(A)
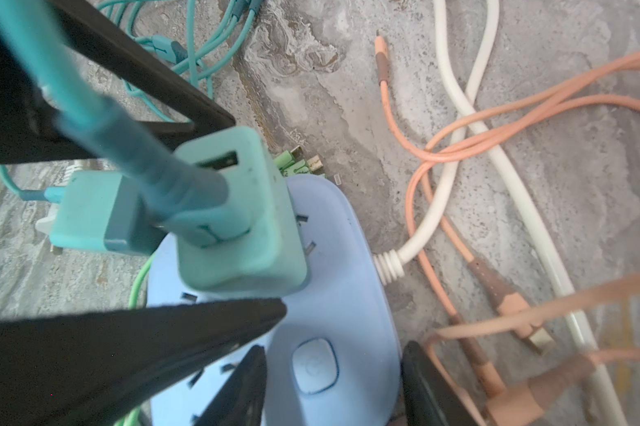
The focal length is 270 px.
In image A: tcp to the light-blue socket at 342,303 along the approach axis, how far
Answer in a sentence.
Measured along the approach axis, the fingertips are short of the light-blue socket at 342,303 by 0.013 metres.
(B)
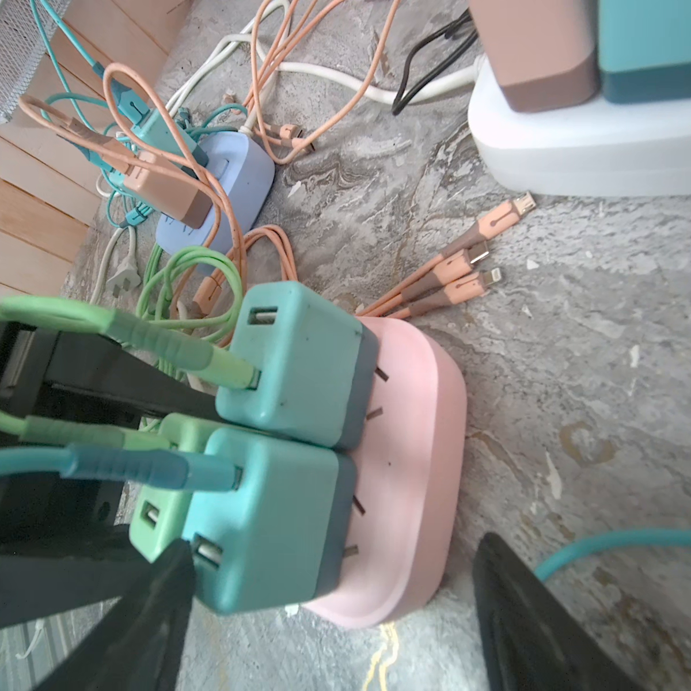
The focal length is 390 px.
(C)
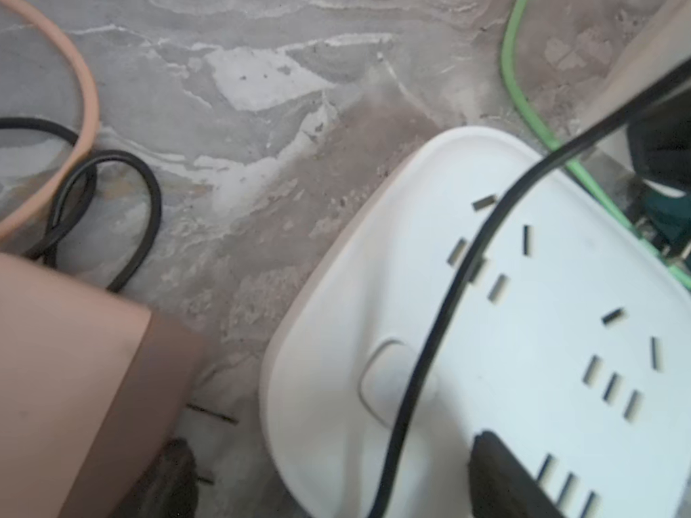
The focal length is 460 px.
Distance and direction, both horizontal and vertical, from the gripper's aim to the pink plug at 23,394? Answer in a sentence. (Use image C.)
The horizontal and vertical correction to target the pink plug at 23,394 is 0.055 metres left and 0.021 metres up.
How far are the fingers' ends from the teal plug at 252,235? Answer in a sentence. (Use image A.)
The separation between the fingertips and the teal plug at 252,235 measures 0.056 metres.
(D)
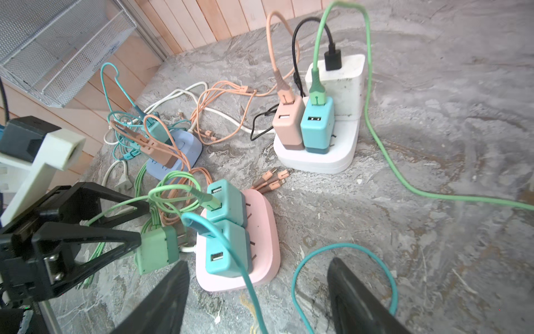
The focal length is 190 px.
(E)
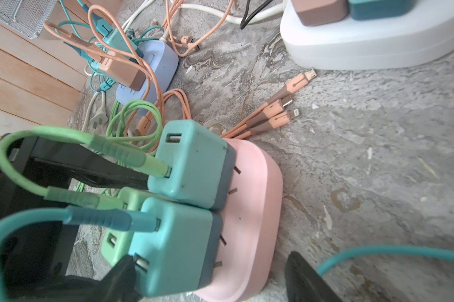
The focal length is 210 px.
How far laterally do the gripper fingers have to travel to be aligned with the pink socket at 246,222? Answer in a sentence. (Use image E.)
Compared with the fingertips, the pink socket at 246,222 sits off to the side by 0.025 metres right.
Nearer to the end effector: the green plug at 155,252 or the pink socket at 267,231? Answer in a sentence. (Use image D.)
If you compare the pink socket at 267,231 and the green plug at 155,252, the one nearest the gripper jaws is the pink socket.
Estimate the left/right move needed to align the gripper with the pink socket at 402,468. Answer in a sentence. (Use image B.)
Seen from the wrist camera, the pink socket at 402,468 is offset from the fingertips by 0.025 metres right.
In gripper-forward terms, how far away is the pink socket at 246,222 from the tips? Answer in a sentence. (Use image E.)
Along the tool axis, the pink socket at 246,222 sits beyond the tool tip by 0.024 metres.
